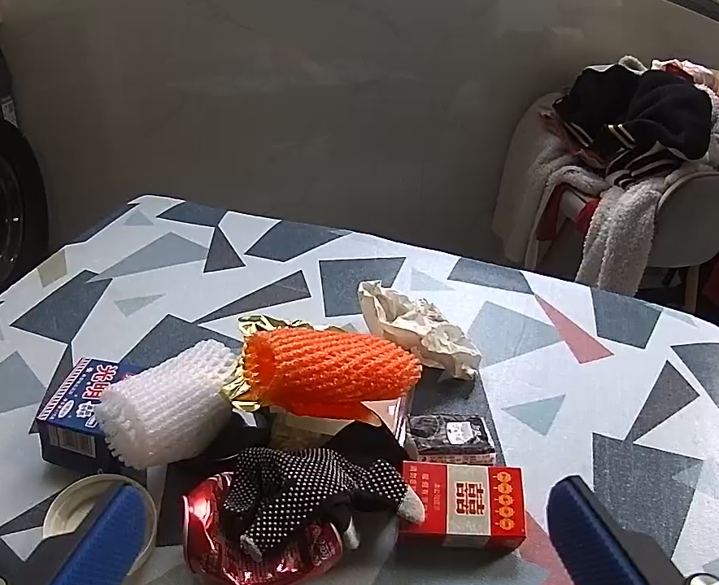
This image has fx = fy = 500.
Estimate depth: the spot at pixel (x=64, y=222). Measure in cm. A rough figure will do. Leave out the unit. 125
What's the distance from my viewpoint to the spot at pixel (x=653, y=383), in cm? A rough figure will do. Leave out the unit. 45
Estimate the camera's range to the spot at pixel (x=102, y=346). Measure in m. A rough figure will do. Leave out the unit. 0.48
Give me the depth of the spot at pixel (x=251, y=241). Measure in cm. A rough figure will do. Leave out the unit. 68
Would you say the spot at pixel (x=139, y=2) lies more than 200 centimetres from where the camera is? no
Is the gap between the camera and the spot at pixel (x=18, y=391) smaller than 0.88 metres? yes
